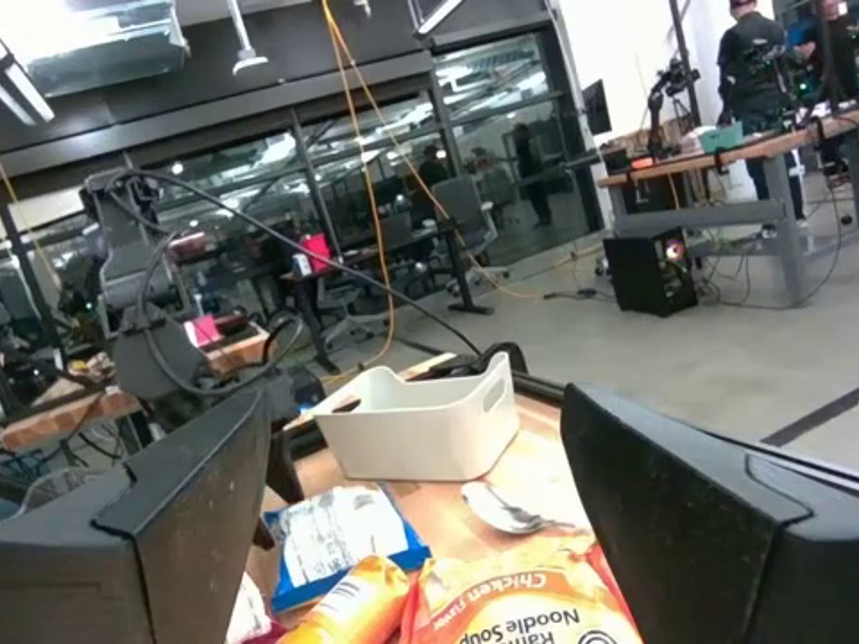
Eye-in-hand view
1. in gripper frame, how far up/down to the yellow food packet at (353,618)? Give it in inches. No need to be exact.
9 inches down
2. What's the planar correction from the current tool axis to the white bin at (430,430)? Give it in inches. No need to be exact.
2 inches right; 9 inches down
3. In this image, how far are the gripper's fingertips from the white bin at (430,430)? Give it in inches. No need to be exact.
18 inches
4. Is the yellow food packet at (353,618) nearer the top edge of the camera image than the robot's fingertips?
no
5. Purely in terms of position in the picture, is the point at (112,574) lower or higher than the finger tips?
lower
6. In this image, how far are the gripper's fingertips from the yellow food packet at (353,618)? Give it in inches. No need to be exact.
12 inches
